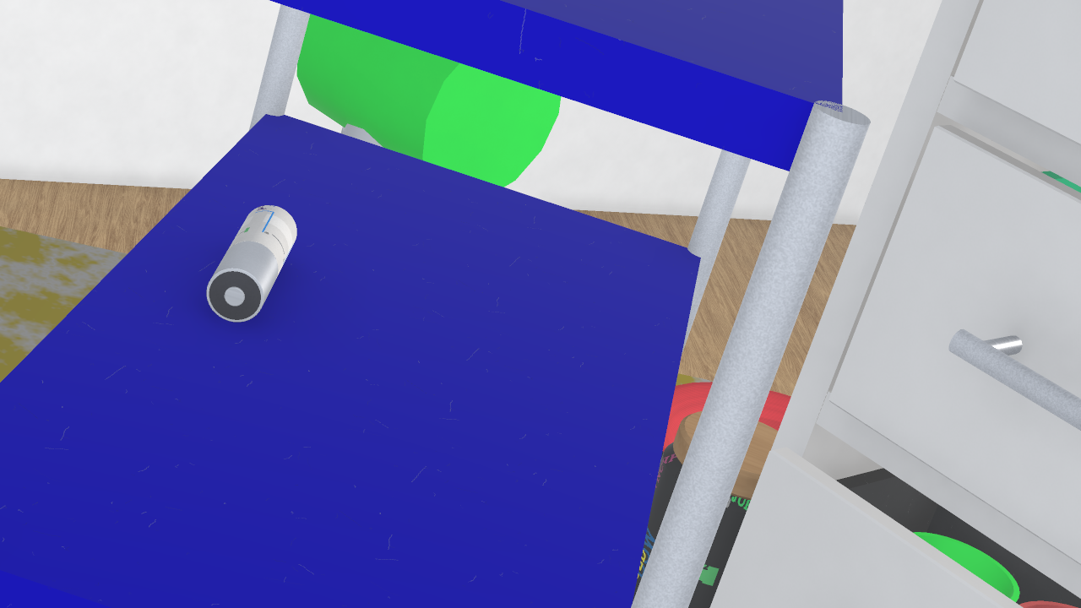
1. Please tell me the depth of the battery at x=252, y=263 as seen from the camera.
Around 74.9 cm
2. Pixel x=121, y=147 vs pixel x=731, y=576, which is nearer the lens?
Pixel x=731, y=576
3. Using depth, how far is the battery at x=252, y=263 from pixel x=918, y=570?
Around 32.2 cm
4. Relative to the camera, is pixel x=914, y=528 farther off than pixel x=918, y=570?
Yes
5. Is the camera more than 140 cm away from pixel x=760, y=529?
No
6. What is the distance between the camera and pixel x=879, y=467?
Around 103.1 cm
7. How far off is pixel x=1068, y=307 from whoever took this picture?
Around 85.4 cm
